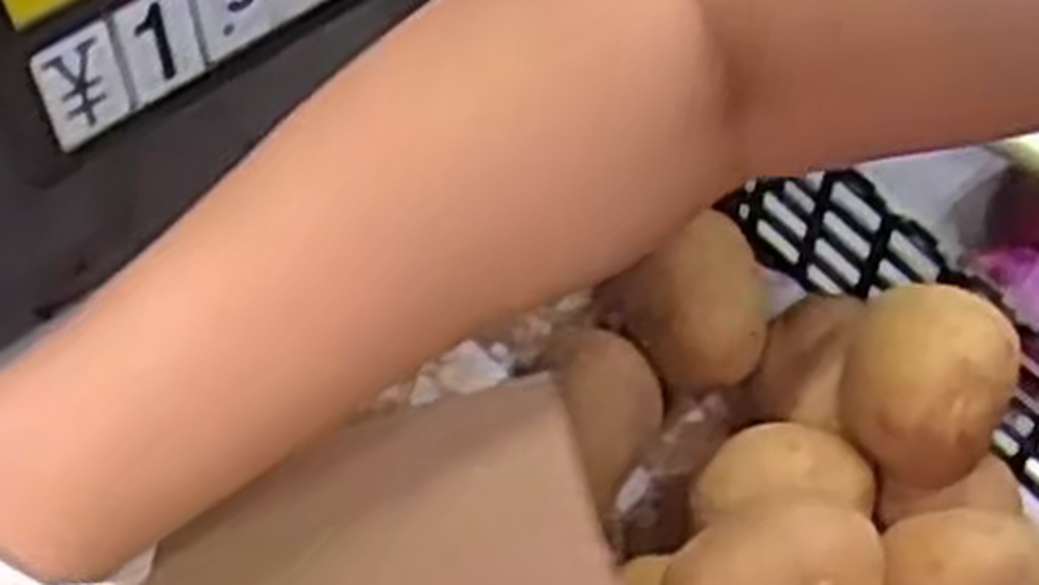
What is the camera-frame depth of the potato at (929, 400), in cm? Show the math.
Edges: (929, 283), (929, 492)
Actual size across the view: about 9.2 cm
Size in the image = 492 - 283 = 209 px
Focal length: about 1510 px
Distance = focal length * actual size / size in the image = 1510 * 9.2 / 209 = 66.5 cm
